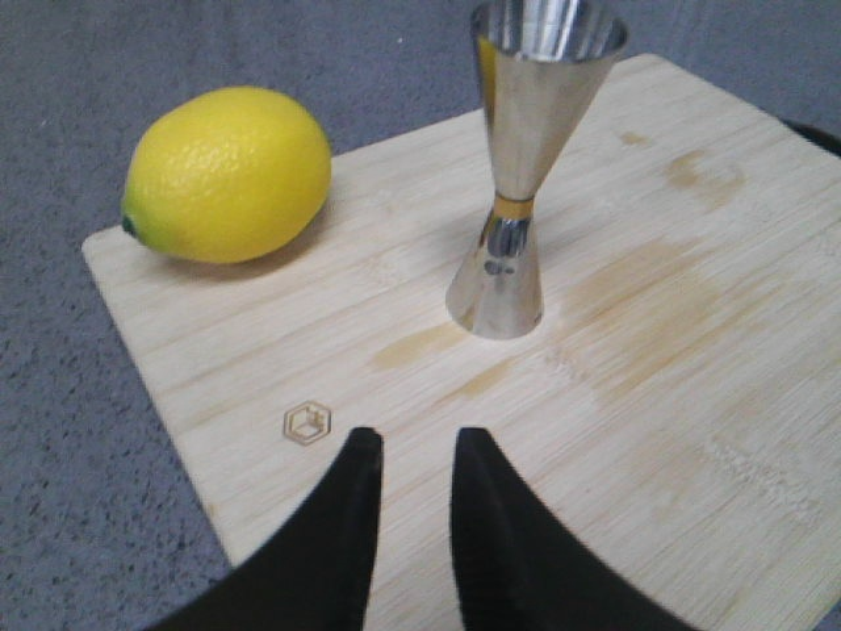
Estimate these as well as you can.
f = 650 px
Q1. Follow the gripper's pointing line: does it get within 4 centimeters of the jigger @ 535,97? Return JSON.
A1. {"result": false}

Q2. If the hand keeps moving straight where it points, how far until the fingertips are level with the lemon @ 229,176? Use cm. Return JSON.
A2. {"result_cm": 14.1}

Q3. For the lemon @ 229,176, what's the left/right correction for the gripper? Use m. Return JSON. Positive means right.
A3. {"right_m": -0.068}

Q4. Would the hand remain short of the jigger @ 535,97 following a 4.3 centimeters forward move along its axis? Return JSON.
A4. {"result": true}

